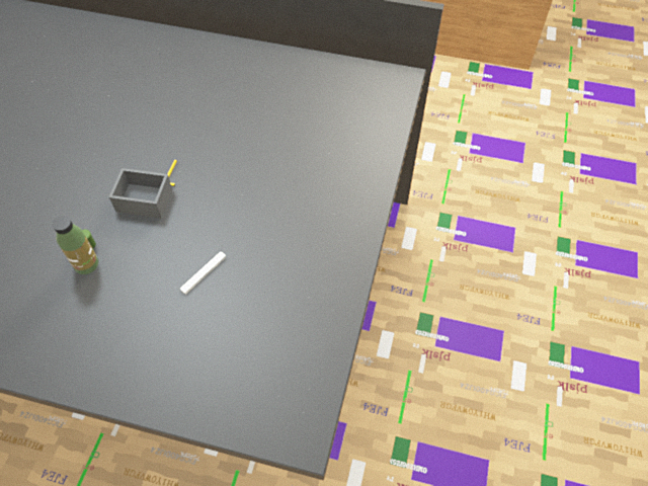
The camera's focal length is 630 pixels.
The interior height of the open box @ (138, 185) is 42 mm.
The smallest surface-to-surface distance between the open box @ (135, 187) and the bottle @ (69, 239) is 100 mm.
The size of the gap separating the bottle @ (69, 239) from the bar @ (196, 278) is 168 mm.
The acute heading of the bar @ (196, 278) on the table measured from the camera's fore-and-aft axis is 40 deg.
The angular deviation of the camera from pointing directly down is 34 deg.
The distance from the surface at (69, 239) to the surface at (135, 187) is 221 mm.
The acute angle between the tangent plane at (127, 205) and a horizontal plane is 89 deg.
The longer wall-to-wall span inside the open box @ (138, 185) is 83 mm.
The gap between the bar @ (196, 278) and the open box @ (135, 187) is 146 mm.
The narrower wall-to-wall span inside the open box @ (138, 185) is 63 mm.
